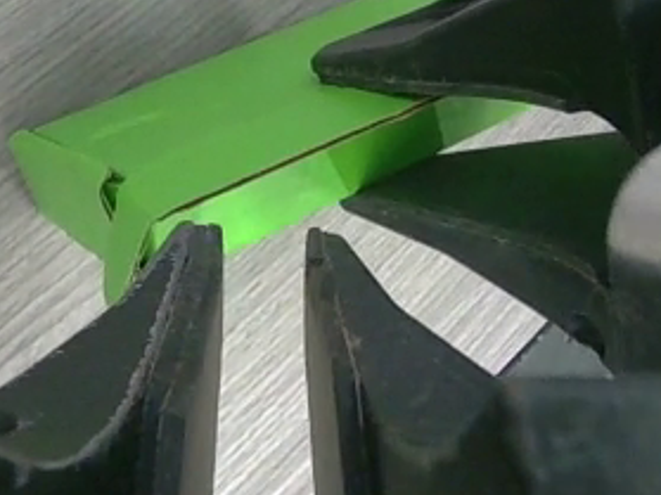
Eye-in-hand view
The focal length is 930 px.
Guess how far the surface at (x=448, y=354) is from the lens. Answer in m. 0.095 m
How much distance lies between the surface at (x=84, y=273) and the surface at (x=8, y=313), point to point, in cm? 2.3 cm
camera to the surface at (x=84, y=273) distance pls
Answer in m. 0.256 m
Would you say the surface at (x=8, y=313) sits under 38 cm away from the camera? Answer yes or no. Yes
